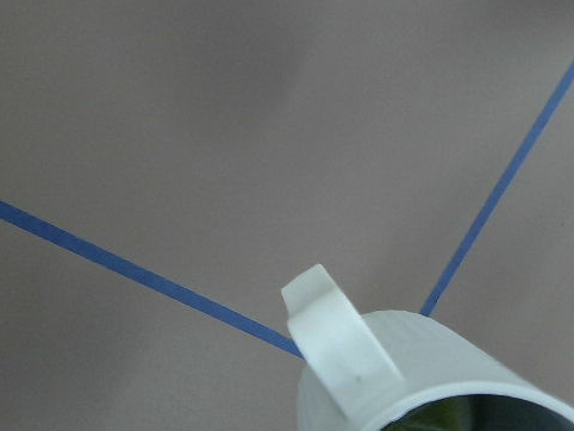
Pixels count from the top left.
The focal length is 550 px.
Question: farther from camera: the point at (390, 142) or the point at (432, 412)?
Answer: The point at (390, 142)

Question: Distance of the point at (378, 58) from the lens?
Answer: About 37.1 cm

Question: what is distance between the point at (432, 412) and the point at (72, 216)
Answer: About 23.5 cm

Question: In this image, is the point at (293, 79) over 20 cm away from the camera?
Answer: Yes

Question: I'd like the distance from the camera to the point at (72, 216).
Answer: About 33.2 cm

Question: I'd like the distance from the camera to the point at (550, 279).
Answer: About 46.4 cm

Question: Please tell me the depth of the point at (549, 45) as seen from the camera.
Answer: About 41.0 cm

